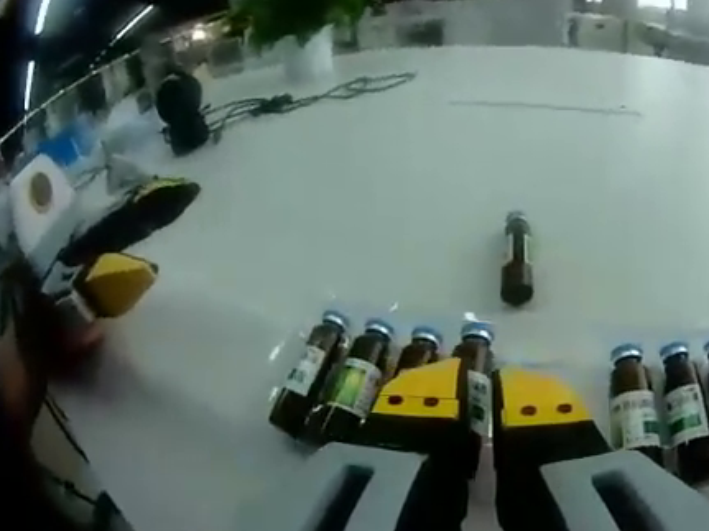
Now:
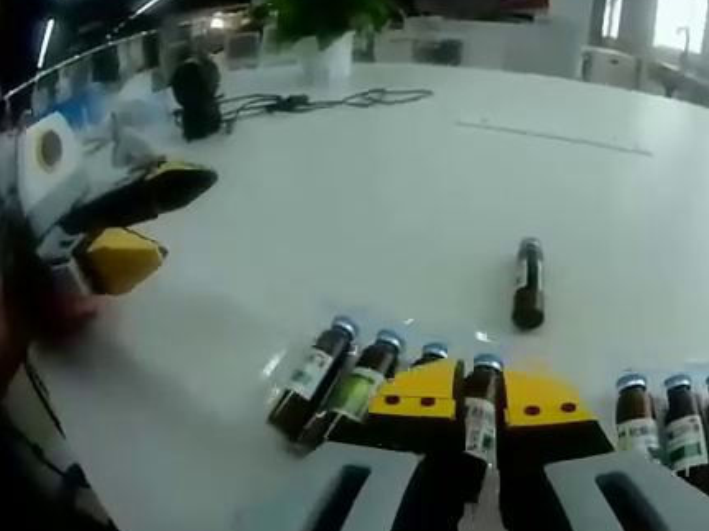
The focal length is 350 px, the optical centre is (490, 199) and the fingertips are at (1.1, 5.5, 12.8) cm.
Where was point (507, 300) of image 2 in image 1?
[494, 276]
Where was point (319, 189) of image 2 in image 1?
[307, 186]
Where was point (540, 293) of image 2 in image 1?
[528, 267]
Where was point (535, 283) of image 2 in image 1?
[522, 258]
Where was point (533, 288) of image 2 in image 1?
[520, 263]
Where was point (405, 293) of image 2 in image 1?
[393, 279]
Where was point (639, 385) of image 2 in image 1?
[633, 356]
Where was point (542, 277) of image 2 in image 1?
[529, 250]
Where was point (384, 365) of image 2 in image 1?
[374, 354]
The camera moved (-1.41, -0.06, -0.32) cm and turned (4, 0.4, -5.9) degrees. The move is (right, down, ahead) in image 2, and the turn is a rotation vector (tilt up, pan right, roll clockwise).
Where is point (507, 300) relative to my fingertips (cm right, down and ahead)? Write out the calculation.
Same point in image 1: (494, 276)
Lens distortion: small
With the camera's turn undone = (494, 276) rotated by (-4, -0.4, 5.9) degrees = (482, 302)
Parallax in x = 482 - 507 = -25 px
Pixels from centre = 482 - 490 = -8 px
Depth = (focal length * move right - pixels from centre * move ahead) / parallax = (350 * (-1.41) - (-8) * (-0.32)) / (-25) = (-493.5 - 2.56) / (-25) = -496.06 / (-25) = 19.8 cm
Right of the camera: about 1.0 cm
Down from the camera: about 5.9 cm
Offset = (right, down, depth) - fingertips = (1.0, 5.9, 19.8) - (1.1, 5.5, 12.8) = (-0.1, 0.4, 7.0) cm
Would the fingertips close on that exact spot? no
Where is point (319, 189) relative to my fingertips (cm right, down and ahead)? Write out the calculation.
Same point in image 1: (307, 186)
Lens distortion: too large to triangulate
Estimated depth: about 31.3 cm
Right of the camera: about -16.7 cm
Down from the camera: about -0.9 cm
Offset = (right, down, depth) - fingertips = (-16.7, -0.9, 31.3) - (1.1, 5.5, 12.8) = (-17.8, -6.4, 18.5) cm
Would the fingertips close on that exact spot? no
